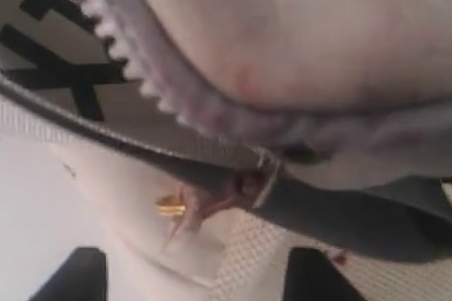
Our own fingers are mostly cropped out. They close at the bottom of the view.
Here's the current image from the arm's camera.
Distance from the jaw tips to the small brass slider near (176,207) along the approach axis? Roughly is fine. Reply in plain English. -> Projected onto the approach axis, the distance from the fingertips to the small brass slider near (176,207) comes to 5 centimetres.
